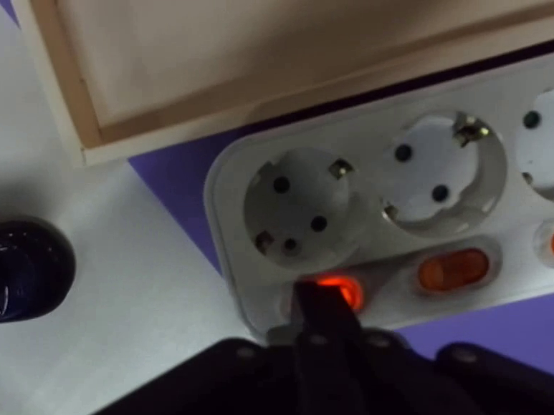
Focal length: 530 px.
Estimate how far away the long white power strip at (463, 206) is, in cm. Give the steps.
Real size ≈ 7.3 cm
Edge pixels: (436, 86), (487, 307)
Apparent size = √((487 − 436)² + (307 − 86)²) = 227 px
Depth = focal length × real size / apparent size = 530 × 7.3 / 227 = 17.0 cm
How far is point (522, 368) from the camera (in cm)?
11.7
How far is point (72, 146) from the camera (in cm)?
17.4
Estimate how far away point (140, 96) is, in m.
0.19
